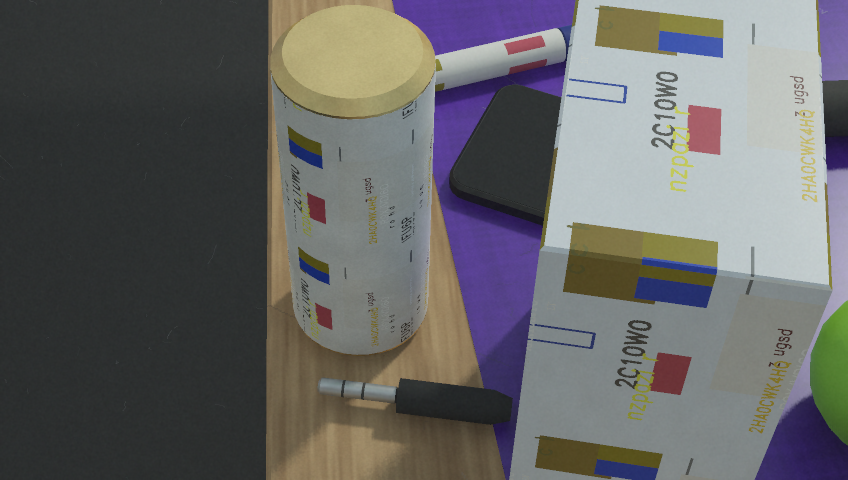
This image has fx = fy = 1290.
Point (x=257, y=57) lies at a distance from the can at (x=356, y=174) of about 1648 mm.
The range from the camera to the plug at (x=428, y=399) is 472 mm.
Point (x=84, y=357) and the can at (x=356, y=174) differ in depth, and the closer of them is the can at (x=356, y=174).
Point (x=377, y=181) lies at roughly 422 mm from the camera.
